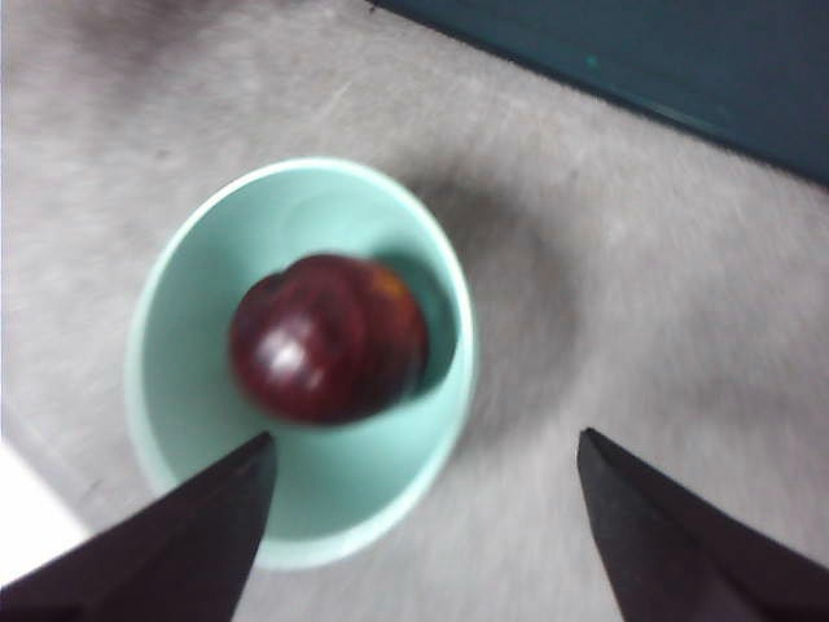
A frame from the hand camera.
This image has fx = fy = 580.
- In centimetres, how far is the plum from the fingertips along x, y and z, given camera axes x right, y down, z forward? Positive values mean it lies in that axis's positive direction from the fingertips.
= -2.8, -2.2, 4.4
